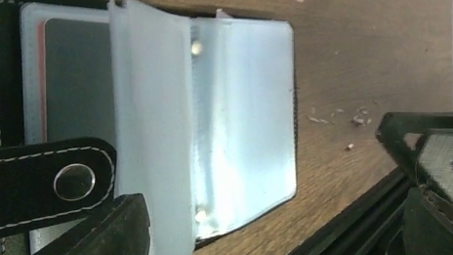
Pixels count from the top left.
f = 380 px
sideways offset of the strap at [21, 189] from fingertips	left 6 centimetres
lateral and vertical TCP move to the round snap at [73, 182]	left 5 centimetres, up 1 centimetre
